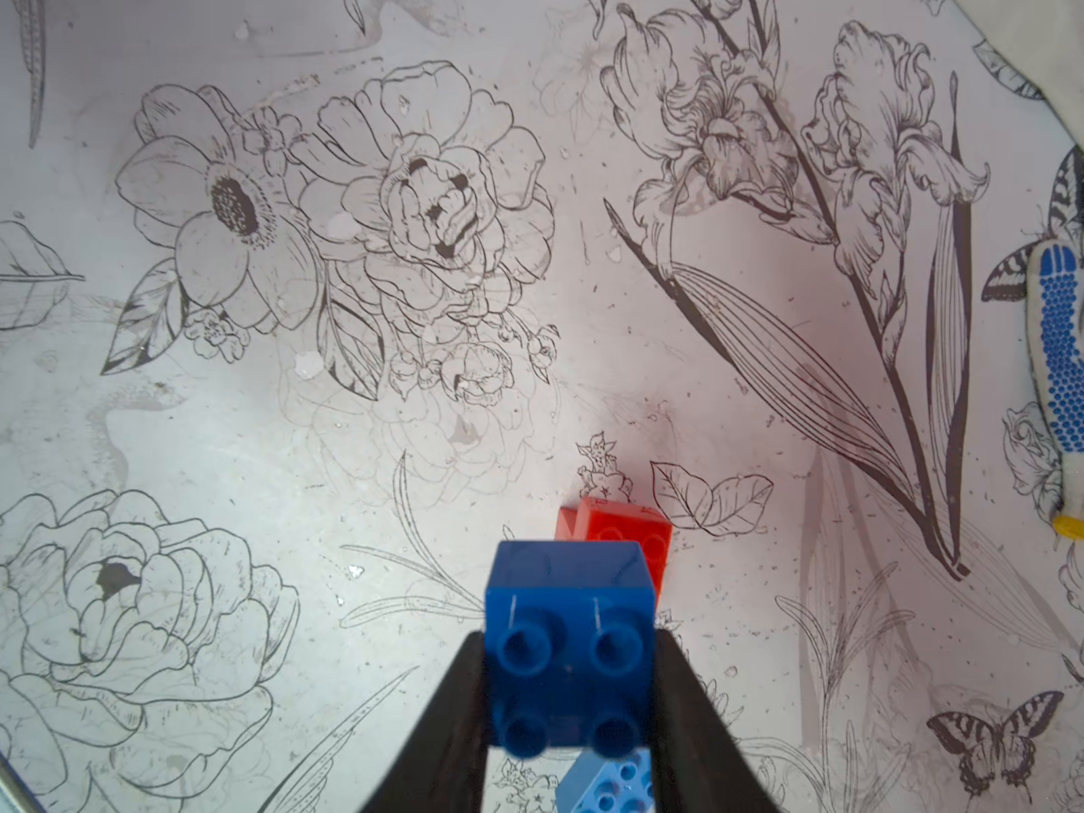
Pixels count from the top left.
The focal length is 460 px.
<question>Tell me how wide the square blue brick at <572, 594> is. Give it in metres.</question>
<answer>Somewhere near 0.030 metres.</answer>
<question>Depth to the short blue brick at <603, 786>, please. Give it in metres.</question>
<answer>The camera is 0.205 metres from the short blue brick at <603, 786>.</answer>
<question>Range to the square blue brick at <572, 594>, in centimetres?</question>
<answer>The depth is 8.1 centimetres.</answer>
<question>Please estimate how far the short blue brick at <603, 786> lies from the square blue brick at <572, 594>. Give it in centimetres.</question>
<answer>Approximately 18.0 centimetres.</answer>
